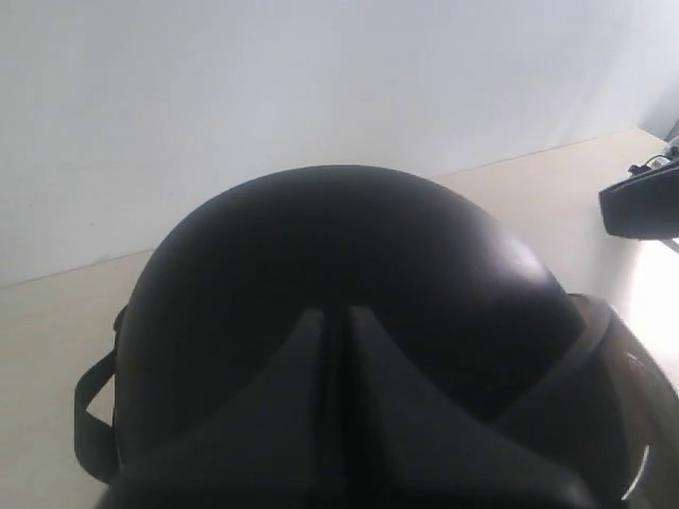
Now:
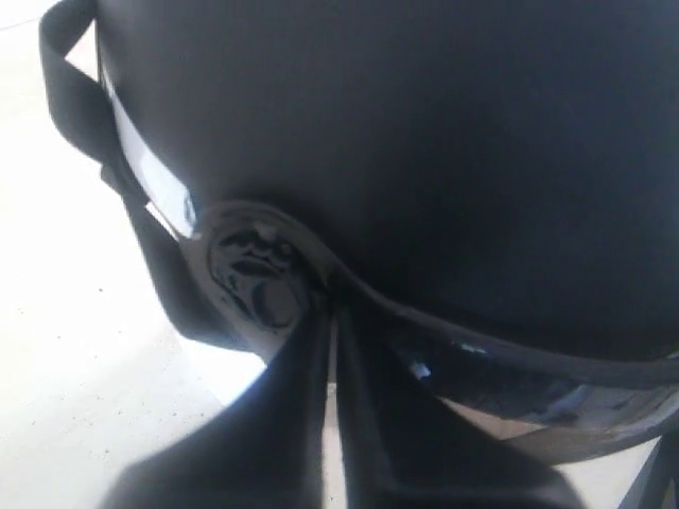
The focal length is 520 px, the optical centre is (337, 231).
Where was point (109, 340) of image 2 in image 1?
out of view
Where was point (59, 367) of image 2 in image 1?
out of view
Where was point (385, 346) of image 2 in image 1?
on the gripper
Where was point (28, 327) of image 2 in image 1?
out of view
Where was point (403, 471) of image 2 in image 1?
on the gripper
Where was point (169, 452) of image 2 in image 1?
on the gripper
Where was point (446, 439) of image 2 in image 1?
on the gripper
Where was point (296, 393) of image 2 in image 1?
on the gripper
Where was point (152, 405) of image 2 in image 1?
out of view
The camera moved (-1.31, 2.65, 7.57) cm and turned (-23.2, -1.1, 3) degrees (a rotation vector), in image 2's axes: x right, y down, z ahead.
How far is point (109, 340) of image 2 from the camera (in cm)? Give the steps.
In image 1: out of view, so can't triangulate
Estimated depth ≈ 41.0 cm
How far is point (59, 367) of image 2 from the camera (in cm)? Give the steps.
In image 1: out of view, so can't triangulate
Estimated depth ≈ 39.3 cm
